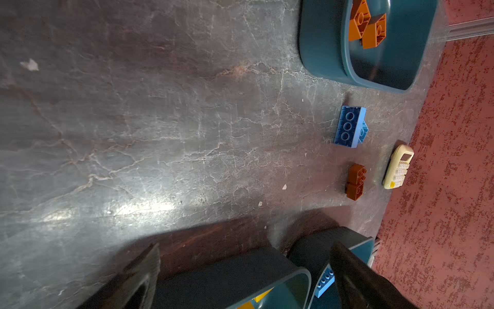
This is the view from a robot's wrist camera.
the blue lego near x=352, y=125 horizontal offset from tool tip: 18.5 centimeters right
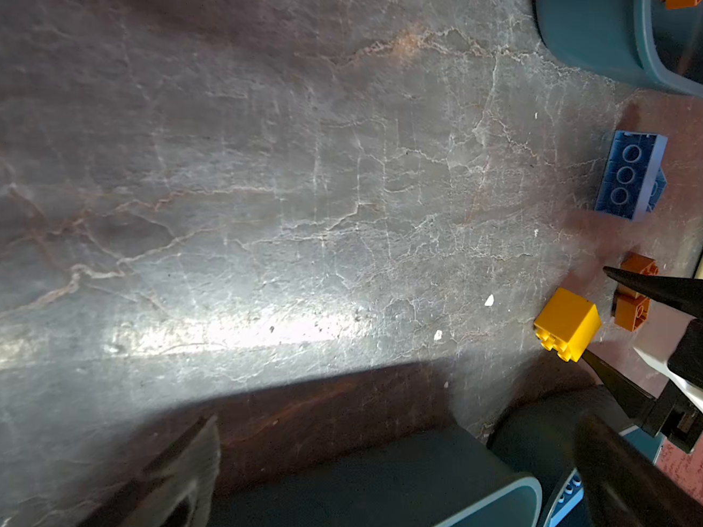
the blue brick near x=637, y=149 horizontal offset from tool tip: 19.3 centimeters right
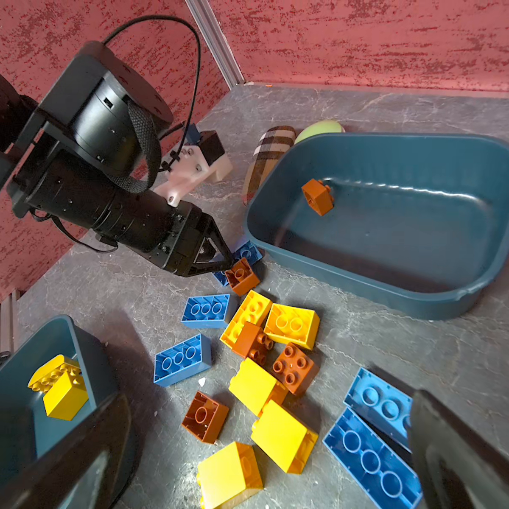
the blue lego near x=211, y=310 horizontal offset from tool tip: 5.9 centimeters left
